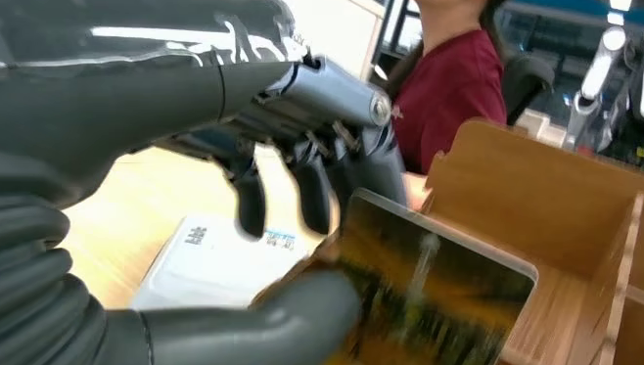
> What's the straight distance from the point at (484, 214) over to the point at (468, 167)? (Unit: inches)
Approximately 1.0 in.
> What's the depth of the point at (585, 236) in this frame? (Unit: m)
Around 0.188 m.
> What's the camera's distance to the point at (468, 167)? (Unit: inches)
Roughly 8.6 in from the viewpoint.
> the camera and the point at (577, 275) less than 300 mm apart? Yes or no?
yes
